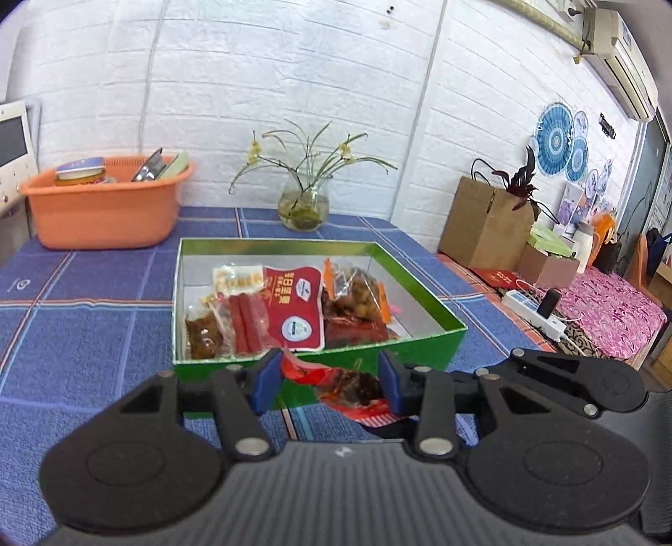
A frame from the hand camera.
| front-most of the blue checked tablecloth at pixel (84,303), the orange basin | the blue checked tablecloth |
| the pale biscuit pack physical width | 3.0 centimetres |
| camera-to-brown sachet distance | 25.8 centimetres |
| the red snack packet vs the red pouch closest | the red snack packet |
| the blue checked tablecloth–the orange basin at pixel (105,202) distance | 15.8 centimetres |
